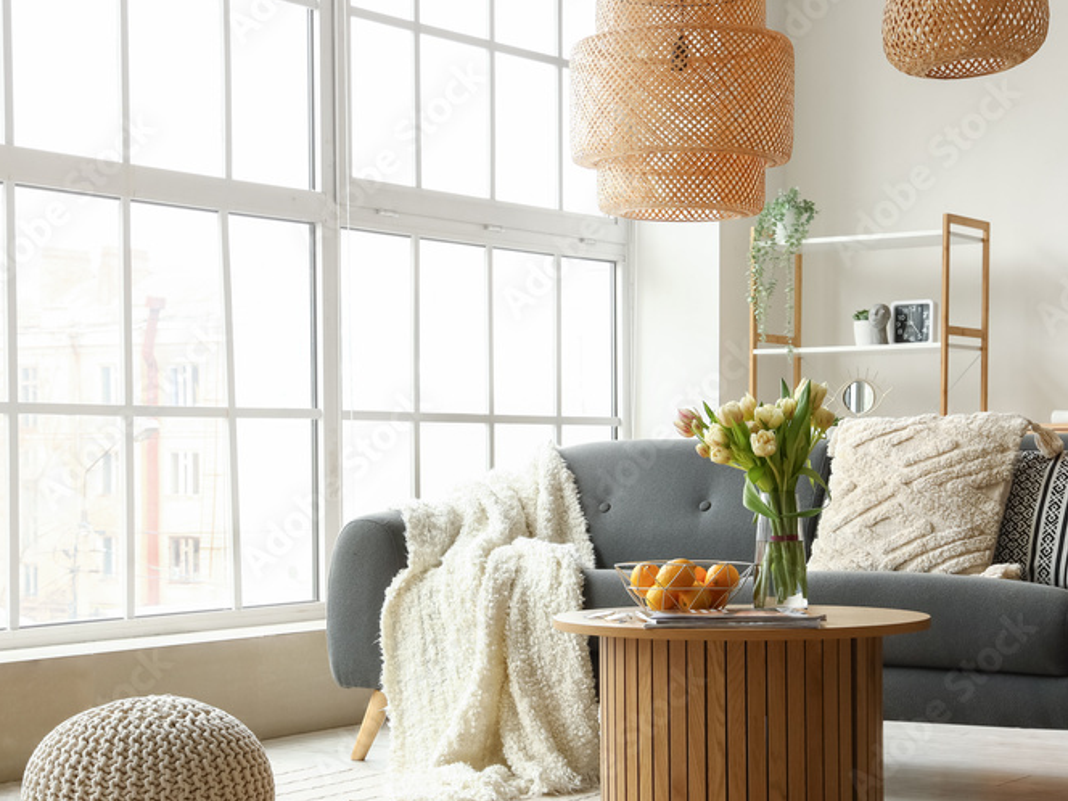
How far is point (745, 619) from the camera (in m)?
2.98
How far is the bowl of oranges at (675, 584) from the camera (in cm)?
304.5
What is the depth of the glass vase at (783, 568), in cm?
317.4
